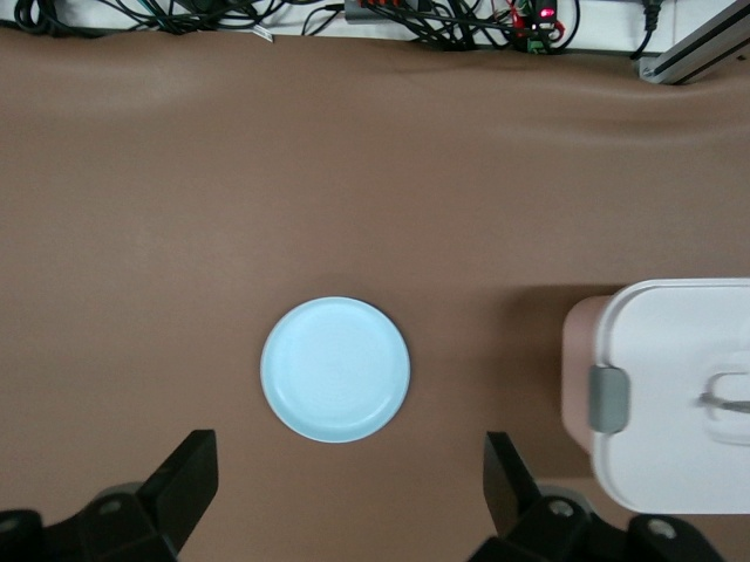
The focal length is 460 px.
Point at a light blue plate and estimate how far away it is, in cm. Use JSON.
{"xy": [334, 363], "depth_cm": 58.9}
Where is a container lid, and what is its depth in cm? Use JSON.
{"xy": [670, 375], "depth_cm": 44.8}
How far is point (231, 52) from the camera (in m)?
0.583
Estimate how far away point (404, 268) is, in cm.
59.4
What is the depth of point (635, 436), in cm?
44.7
